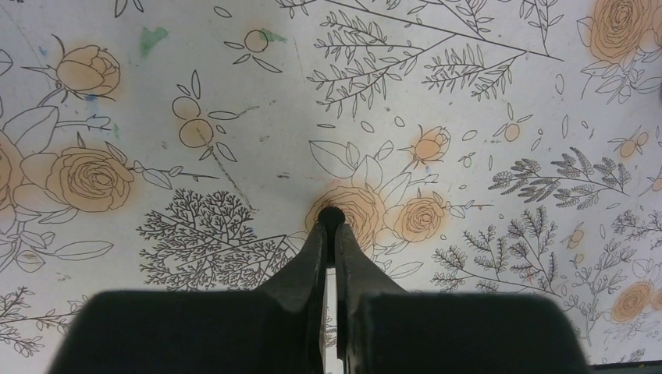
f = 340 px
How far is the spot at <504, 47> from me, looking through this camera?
15.4 centimeters

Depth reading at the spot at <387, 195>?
16.6 centimeters

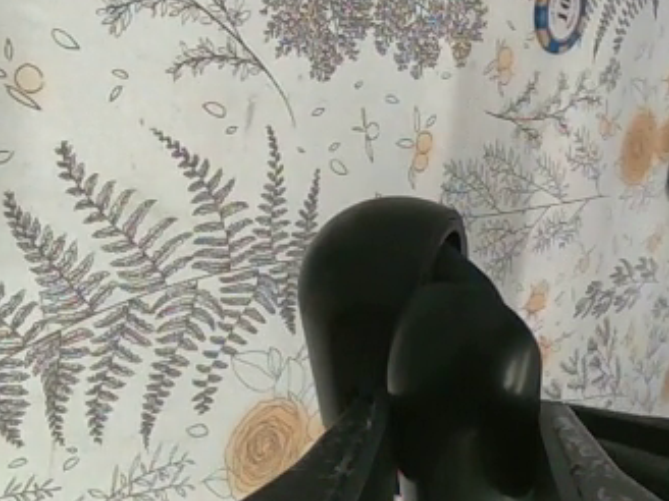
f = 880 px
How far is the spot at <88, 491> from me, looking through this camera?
28.3 centimeters

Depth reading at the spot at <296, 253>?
32.2 centimeters

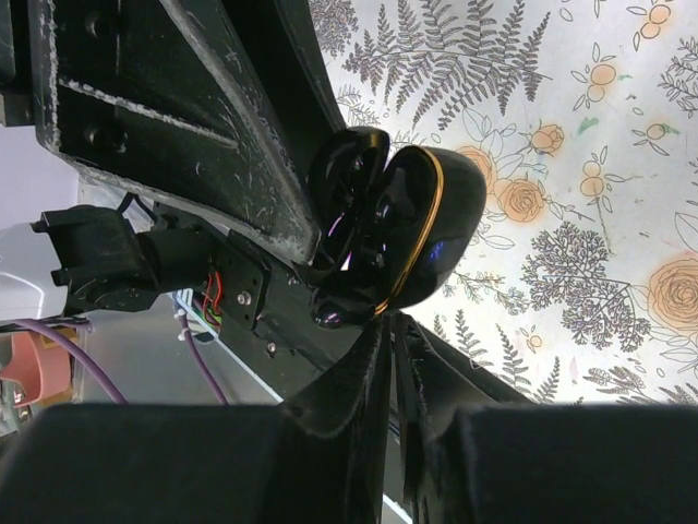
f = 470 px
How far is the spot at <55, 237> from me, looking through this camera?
39.3 centimeters

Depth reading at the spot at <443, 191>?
12.4 centimeters

